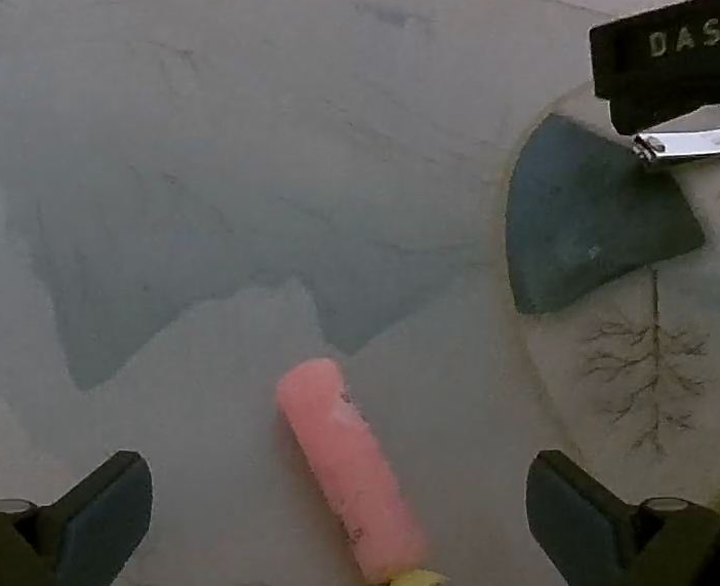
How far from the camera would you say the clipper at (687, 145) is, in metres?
around 0.261 metres

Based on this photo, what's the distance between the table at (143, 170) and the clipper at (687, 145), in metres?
around 0.191 metres

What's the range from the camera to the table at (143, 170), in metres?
around 0.225 metres

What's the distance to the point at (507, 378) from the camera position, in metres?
around 0.200 metres

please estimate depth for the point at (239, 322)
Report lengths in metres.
around 0.198 metres

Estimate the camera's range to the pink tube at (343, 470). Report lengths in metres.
around 0.169 metres

